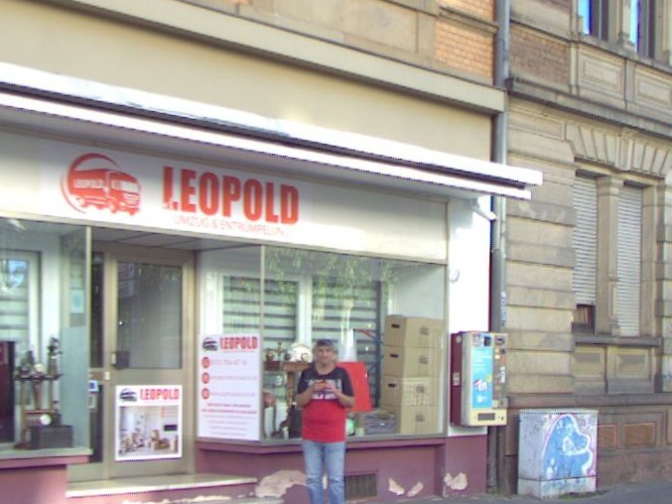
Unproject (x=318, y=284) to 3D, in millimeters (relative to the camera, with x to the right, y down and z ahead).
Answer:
(-219, 357, 11334)

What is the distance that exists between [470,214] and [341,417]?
358 centimetres

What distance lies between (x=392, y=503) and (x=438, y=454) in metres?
1.31

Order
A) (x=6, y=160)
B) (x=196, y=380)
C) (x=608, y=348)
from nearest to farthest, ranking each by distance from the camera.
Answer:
(x=6, y=160) < (x=196, y=380) < (x=608, y=348)

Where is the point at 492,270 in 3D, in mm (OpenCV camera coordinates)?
(1795, 225, 11889)

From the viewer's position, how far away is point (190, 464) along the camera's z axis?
972cm

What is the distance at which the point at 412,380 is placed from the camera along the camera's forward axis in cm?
1089

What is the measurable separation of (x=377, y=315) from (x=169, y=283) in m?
2.84

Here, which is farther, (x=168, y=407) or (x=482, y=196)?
(x=482, y=196)

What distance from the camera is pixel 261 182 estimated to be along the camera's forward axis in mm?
9512

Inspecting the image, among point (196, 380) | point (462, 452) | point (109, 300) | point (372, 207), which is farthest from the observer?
point (462, 452)

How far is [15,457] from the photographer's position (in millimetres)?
7531

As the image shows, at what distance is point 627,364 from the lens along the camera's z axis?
14171mm

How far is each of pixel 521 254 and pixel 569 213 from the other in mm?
1120

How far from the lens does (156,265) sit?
10.6 m

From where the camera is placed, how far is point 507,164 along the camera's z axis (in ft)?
35.1

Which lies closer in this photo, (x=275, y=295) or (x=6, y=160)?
(x=6, y=160)

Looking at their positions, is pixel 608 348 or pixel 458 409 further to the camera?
pixel 608 348

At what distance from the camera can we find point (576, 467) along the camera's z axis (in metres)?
11.9

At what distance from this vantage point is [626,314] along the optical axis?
47.5 ft

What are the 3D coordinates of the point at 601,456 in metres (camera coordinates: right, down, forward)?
(3.18, 2.41, 12.27)

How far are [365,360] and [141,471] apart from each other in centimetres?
354

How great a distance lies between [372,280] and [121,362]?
3.19m
